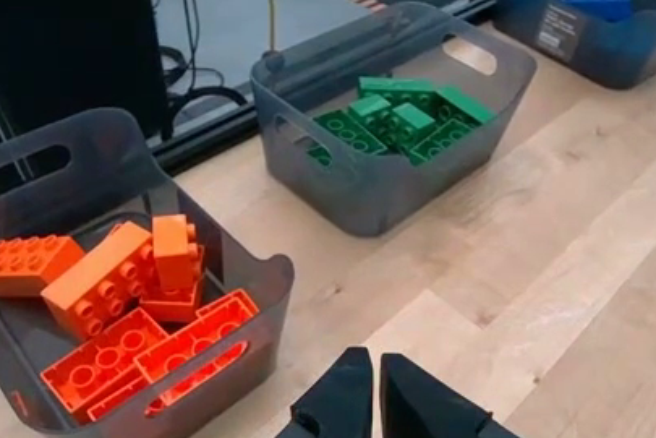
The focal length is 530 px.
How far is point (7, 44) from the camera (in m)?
1.23
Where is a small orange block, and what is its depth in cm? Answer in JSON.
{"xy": [177, 252], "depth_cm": 29.6}
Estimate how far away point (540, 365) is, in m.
0.33
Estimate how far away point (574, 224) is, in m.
0.41
